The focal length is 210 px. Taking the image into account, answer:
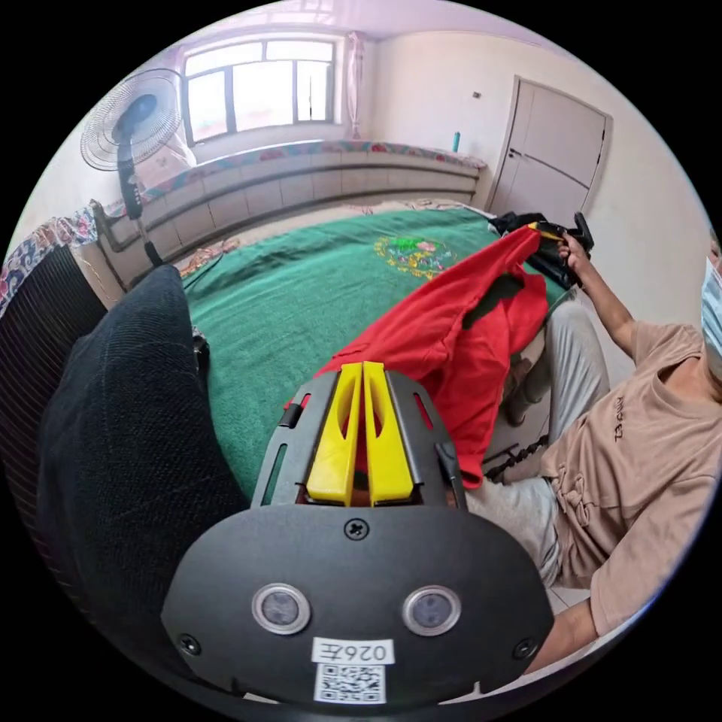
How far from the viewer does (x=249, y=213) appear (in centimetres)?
127.3

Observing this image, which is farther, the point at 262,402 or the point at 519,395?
the point at 519,395

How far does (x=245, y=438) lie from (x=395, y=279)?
2.091 feet

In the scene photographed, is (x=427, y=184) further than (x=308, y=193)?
Yes

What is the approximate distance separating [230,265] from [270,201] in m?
1.121

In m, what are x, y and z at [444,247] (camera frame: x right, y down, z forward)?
(0.365, -0.555, 0.845)

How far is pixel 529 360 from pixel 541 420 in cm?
71.7

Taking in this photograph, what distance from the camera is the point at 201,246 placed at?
1.185m

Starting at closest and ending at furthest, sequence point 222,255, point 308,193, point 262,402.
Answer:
1. point 262,402
2. point 222,255
3. point 308,193

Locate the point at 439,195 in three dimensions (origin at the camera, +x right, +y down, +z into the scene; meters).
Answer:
(1.016, -2.344, 2.199)

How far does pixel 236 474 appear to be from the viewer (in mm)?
339

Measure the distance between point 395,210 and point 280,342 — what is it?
1.151m

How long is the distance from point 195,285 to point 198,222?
3.430 ft

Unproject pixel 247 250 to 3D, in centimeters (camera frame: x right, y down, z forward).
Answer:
(-51.2, -51.9, 76.2)

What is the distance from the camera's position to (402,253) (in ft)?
2.595

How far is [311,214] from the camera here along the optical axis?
3.394 ft

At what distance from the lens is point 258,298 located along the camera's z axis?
608 millimetres

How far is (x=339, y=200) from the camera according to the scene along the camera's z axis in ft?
5.364

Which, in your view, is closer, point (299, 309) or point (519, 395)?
point (299, 309)

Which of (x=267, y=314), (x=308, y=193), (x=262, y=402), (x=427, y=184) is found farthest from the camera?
(x=427, y=184)

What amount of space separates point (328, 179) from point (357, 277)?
156.7 cm

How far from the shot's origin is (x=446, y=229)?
99.4cm

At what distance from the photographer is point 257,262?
2.321ft
